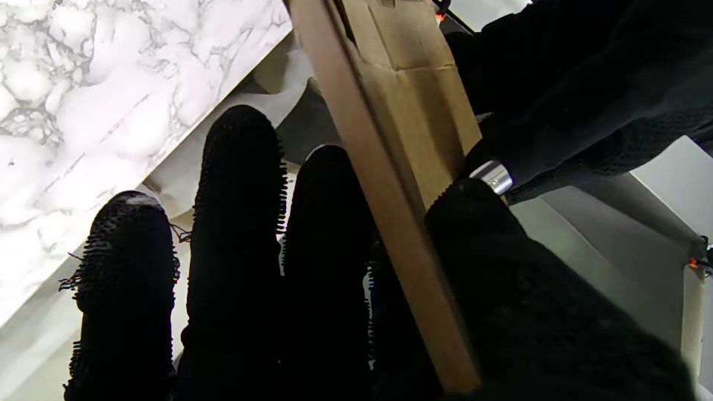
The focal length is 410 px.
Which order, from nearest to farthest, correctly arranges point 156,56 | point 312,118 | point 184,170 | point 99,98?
1. point 99,98
2. point 156,56
3. point 184,170
4. point 312,118

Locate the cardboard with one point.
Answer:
(389, 140)

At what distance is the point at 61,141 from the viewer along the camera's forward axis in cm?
24.9

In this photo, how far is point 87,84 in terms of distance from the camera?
0.776ft

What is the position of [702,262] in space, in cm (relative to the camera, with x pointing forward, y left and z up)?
(122.3, -93.8, -17.2)

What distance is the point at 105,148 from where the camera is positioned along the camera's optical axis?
12.19 inches

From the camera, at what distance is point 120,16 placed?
226mm

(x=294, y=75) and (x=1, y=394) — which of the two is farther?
(x=294, y=75)

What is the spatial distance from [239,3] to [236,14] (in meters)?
0.011

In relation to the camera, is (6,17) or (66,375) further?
(66,375)

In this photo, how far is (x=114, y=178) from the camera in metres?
0.359

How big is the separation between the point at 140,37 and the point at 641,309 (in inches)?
48.94

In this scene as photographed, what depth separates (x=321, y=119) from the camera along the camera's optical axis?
35.10 inches

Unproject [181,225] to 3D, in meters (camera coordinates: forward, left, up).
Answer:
(0.667, 0.299, -0.043)

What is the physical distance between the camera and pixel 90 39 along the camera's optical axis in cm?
21.5

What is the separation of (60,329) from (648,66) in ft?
2.240

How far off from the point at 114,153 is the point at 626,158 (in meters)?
0.349

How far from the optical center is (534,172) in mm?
160
